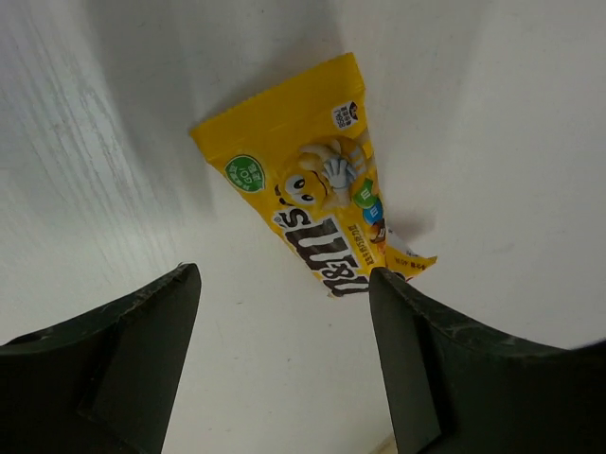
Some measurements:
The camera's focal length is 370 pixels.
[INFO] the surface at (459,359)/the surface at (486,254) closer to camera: The surface at (459,359).
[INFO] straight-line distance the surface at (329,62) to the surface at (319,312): 16.7 cm.
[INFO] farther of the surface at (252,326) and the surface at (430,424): The surface at (252,326).
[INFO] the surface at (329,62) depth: 12.4 cm.
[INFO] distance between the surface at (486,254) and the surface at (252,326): 16.3 cm.
